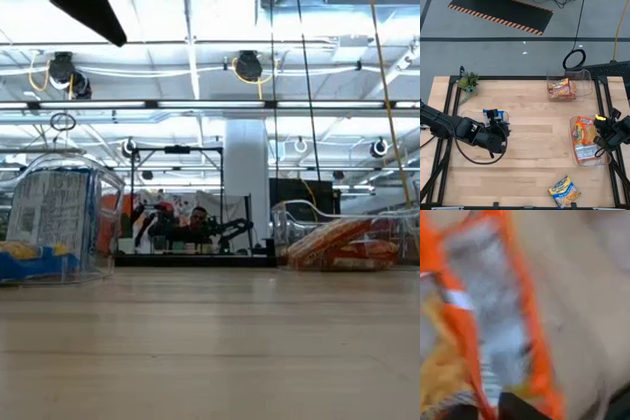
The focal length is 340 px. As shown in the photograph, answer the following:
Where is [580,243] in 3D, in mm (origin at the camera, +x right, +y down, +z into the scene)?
(46, -62, 323)

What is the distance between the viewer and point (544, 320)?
0.966 feet

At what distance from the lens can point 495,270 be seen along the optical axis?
145mm

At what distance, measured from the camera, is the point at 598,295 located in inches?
12.70

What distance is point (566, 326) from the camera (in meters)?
0.303

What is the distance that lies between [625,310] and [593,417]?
10.1 centimetres

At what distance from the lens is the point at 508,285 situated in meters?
0.146

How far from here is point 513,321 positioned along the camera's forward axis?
0.144m

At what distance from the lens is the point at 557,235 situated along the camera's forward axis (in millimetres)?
314

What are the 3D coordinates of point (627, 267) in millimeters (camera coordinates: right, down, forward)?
(90, -42, 340)

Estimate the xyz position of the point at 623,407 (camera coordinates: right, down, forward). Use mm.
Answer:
(80, 78, 299)

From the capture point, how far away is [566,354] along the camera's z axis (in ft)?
0.977

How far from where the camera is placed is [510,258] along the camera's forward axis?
149 millimetres
